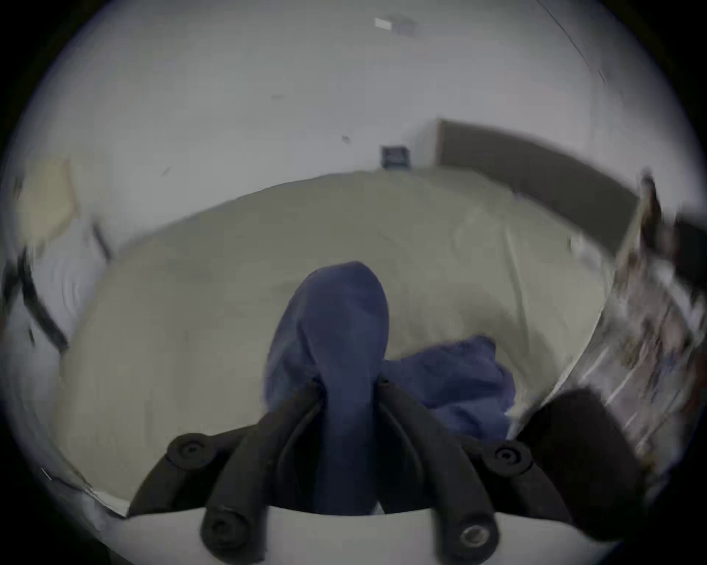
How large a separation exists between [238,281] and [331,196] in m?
0.465

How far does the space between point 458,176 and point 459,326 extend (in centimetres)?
82.8

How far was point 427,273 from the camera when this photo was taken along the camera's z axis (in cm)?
36.1

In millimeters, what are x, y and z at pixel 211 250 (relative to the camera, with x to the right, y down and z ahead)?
(-396, -91, 489)

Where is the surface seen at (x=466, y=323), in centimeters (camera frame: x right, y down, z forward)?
(16.7, 5.9, 27.6)

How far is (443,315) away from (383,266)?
0.471ft

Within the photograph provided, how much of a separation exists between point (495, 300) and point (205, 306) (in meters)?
0.522

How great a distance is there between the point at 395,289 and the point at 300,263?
0.192m

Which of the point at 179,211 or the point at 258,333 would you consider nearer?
the point at 258,333

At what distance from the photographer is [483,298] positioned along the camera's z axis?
307mm

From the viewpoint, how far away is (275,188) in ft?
3.036

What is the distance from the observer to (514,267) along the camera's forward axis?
35.0 centimetres

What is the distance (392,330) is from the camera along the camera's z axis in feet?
0.924

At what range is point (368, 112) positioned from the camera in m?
0.890

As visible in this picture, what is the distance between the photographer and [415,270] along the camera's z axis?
36.8cm

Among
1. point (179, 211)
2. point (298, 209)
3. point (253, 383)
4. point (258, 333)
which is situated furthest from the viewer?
point (179, 211)

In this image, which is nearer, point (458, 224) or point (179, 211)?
point (458, 224)

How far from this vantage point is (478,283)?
330 millimetres

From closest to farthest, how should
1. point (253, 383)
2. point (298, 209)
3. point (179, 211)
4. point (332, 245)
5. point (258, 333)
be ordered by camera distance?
point (253, 383) < point (258, 333) < point (332, 245) < point (298, 209) < point (179, 211)

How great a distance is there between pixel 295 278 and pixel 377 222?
26.1 cm

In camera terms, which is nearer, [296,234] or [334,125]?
[296,234]

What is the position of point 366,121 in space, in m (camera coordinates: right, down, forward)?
(0.072, -0.890, 0.926)

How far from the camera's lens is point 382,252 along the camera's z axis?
411 mm
